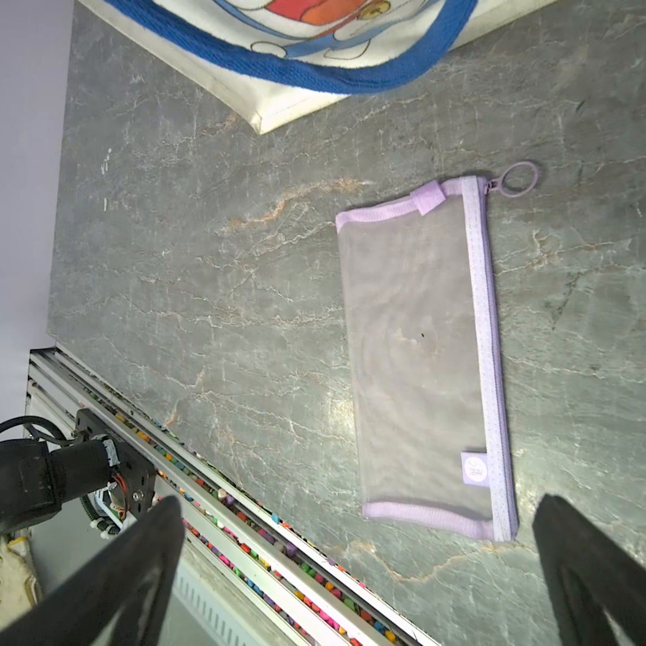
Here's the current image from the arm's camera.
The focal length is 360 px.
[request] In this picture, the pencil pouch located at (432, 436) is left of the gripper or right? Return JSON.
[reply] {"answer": "right"}
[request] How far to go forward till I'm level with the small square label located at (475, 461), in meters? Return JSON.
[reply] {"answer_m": 0.116}
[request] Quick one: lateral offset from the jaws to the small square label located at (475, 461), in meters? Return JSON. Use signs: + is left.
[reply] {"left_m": -0.079}
